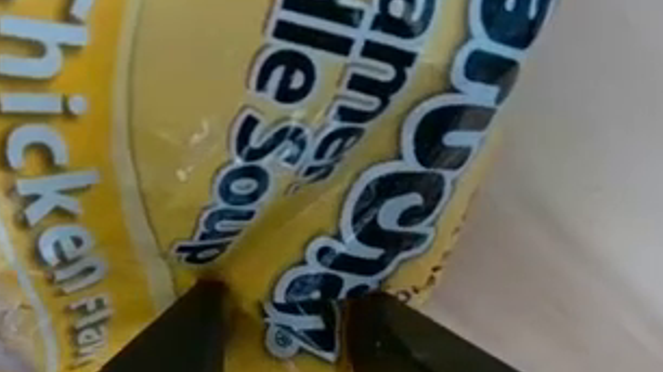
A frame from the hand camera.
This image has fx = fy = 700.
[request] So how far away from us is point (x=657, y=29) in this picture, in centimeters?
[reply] 12 centimeters.
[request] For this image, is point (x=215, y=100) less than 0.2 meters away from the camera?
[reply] yes
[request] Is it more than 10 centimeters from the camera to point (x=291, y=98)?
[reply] no
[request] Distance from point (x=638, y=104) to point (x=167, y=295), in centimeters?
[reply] It's about 8 centimeters.
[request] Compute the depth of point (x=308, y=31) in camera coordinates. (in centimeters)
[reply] 7 centimeters or so.
